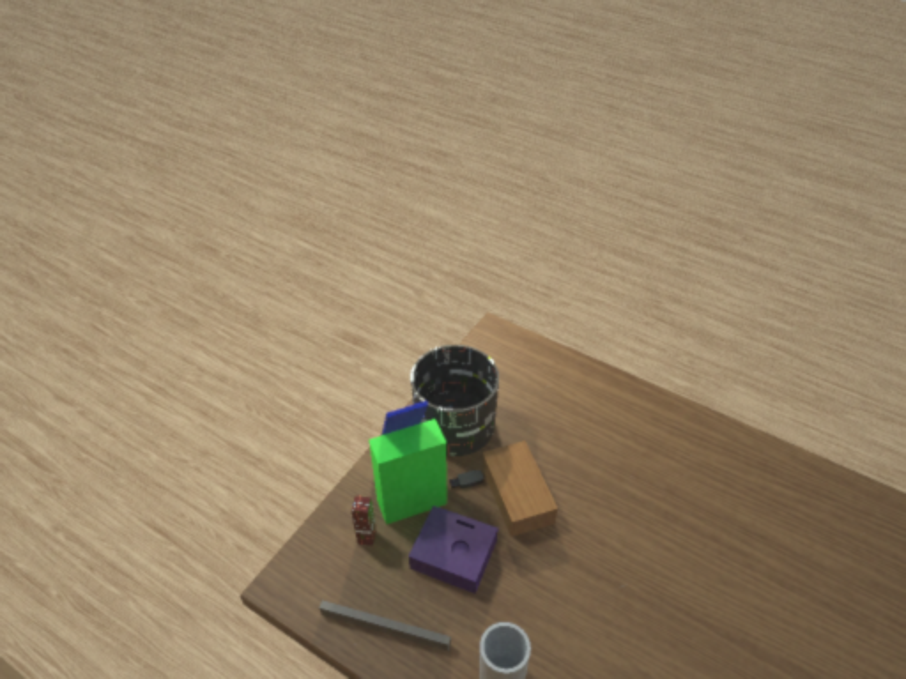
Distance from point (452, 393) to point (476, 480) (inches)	6.2
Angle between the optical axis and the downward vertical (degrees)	44
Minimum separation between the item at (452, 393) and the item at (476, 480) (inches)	1.3
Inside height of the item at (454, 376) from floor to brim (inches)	3.8
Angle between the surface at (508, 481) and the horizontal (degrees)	1
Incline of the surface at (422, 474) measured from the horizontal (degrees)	90
